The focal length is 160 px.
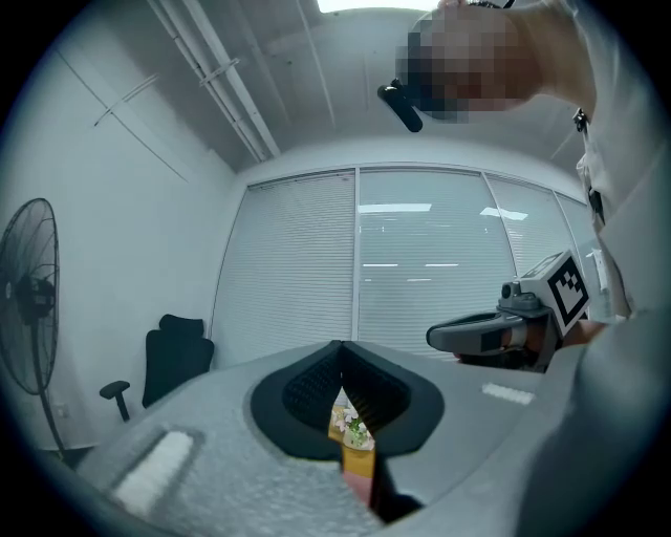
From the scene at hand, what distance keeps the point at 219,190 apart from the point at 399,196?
169.1cm

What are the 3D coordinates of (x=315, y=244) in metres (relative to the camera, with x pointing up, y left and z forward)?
(0.142, 0.151, 1.044)

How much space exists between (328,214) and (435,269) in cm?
78.9

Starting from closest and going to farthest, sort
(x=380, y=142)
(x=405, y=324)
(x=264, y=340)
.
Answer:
1. (x=405, y=324)
2. (x=264, y=340)
3. (x=380, y=142)

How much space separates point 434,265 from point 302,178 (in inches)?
48.66

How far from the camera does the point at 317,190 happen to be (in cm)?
119.0

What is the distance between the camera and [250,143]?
47.90 inches

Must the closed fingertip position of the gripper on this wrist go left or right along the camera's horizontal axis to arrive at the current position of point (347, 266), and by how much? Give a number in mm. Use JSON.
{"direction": "right", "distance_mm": 52}

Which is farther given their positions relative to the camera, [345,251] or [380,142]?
[380,142]

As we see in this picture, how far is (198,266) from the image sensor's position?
1.128 meters

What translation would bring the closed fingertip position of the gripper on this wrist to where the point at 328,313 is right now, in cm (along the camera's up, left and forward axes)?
(-22.1, 6.0, 78.8)

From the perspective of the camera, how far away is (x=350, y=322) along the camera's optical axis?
0.860m

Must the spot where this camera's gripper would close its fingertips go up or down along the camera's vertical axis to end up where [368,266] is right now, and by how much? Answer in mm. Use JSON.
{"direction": "up", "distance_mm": 48}

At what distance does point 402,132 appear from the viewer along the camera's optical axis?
48.10 inches

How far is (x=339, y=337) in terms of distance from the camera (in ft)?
2.772

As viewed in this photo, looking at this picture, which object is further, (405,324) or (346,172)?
(346,172)

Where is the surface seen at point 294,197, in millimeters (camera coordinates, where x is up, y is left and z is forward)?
(560, 357, 1212)

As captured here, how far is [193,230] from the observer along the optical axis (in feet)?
3.502

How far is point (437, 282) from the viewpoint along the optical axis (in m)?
0.824

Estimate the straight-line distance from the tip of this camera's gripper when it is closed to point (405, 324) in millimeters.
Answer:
823

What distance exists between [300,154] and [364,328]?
5.349ft

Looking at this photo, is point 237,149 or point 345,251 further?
point 237,149

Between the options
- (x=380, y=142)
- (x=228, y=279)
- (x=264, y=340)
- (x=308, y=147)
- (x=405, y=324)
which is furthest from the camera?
(x=308, y=147)

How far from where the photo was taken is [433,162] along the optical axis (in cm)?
105.6

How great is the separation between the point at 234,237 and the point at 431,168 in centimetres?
173.1

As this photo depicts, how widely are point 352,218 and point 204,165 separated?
1.508 meters

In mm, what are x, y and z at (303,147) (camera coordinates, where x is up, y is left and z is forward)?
(1228, 353, 1393)
